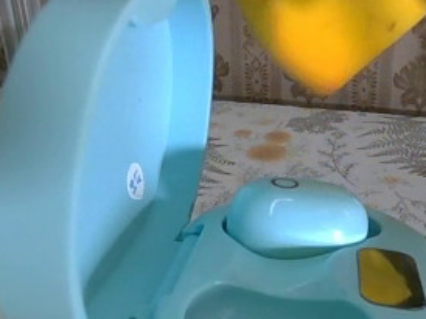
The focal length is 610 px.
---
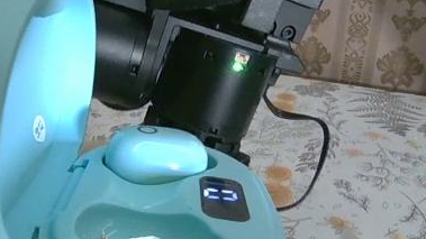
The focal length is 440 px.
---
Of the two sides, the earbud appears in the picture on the left.
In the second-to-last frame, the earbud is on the right.
